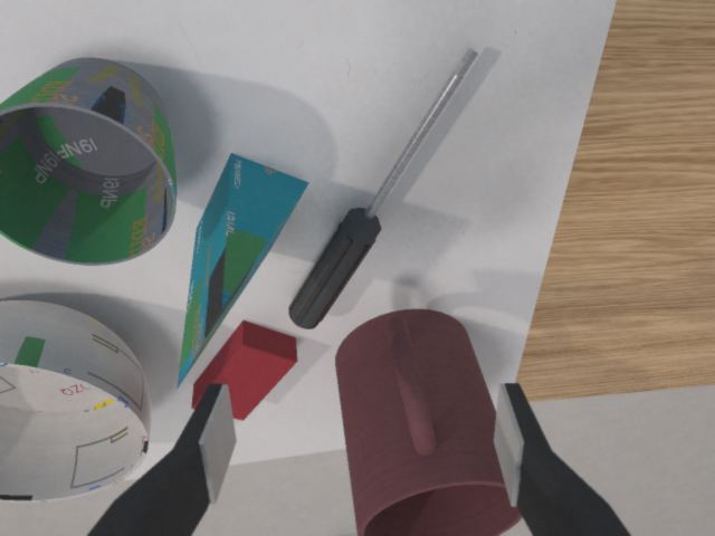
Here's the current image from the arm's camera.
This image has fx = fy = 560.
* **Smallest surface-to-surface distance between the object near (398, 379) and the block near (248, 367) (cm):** 2.7
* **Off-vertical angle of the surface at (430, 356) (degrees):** 0
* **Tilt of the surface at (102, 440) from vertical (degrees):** 18
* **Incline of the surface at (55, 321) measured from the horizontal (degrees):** 71
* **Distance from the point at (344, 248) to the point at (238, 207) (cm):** 6.1
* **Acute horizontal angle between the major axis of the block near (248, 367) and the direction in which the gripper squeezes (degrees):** 53
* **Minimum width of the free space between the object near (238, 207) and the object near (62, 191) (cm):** 1.7
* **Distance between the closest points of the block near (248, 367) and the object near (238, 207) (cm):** 5.0
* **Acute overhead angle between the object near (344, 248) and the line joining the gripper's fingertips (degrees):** 60
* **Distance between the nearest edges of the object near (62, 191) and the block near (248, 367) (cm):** 9.8
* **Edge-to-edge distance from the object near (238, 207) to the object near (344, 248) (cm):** 2.1
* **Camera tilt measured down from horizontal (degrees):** 46
